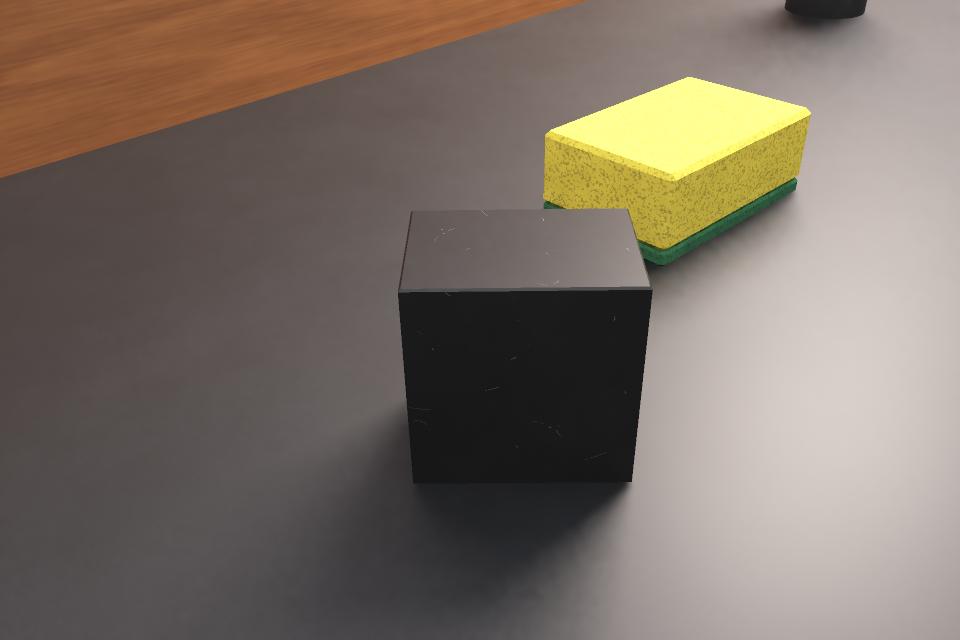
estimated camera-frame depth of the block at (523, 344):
0.206 m.
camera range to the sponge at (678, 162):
0.315 m.
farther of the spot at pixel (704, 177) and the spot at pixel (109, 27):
The spot at pixel (109, 27).
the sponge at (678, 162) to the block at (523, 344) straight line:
0.140 m.
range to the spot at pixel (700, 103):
0.366 m.
